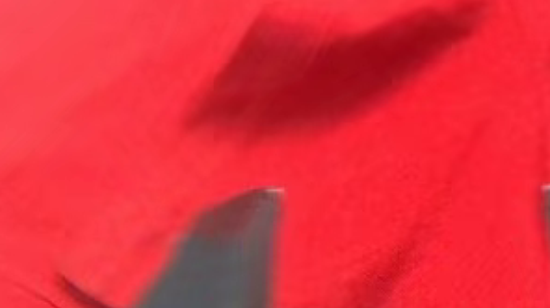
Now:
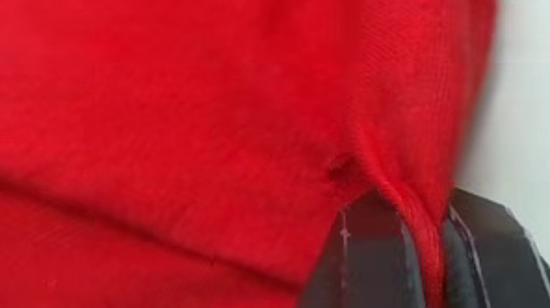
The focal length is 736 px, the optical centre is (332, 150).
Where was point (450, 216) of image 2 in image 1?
on the gripper
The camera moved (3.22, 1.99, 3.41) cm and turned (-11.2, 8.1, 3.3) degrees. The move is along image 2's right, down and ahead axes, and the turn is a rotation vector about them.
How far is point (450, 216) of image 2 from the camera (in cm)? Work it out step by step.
In image 1: it moves with the camera, so can't triangulate
Estimated depth ≈ 7.9 cm
